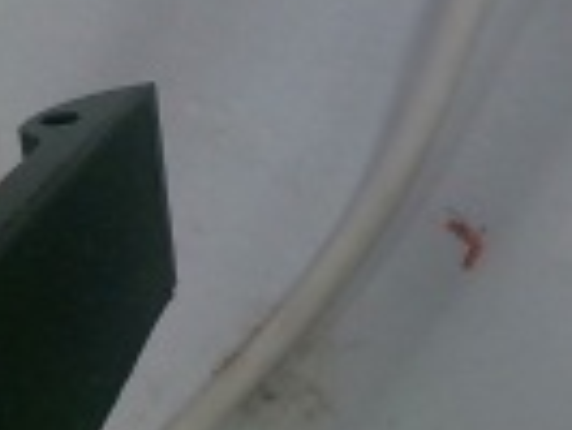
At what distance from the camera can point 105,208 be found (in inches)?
3.81

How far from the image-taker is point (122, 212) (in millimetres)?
102

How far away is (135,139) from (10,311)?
0.104 feet

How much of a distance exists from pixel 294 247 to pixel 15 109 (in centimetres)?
6.7

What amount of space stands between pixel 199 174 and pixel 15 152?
1.58 inches

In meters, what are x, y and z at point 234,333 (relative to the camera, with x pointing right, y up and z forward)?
(-0.010, -0.025, 0.213)

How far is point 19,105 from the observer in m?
0.210

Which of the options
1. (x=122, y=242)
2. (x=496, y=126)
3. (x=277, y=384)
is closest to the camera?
(x=122, y=242)

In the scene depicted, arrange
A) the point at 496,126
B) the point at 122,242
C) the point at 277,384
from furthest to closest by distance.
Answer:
the point at 277,384 → the point at 496,126 → the point at 122,242

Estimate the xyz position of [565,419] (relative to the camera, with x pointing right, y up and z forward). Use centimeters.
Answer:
(6.2, -4.5, 20.4)

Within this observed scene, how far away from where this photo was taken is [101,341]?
0.096 m

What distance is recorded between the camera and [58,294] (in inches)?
3.43

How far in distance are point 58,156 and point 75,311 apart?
14mm

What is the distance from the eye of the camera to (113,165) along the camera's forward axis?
0.099m

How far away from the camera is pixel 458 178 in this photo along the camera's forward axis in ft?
0.644

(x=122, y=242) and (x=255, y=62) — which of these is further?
(x=255, y=62)

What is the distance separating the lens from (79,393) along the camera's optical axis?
0.091 metres

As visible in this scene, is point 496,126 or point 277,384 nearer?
point 496,126

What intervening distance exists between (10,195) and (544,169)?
0.434 feet

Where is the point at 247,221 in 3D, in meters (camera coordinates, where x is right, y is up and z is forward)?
(-0.007, -0.001, 0.207)

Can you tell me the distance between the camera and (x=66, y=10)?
0.669ft
